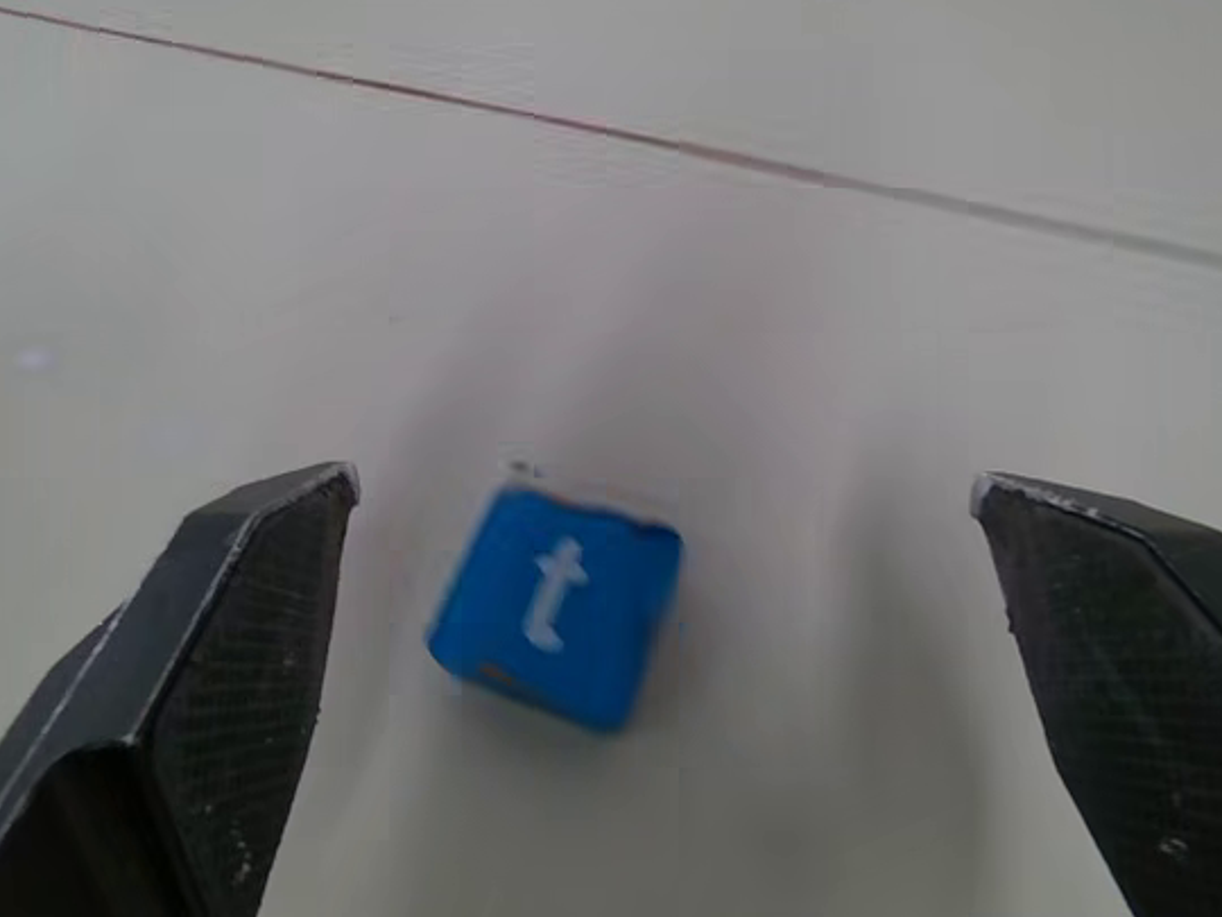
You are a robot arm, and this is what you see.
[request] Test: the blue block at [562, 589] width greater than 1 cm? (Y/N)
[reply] Y
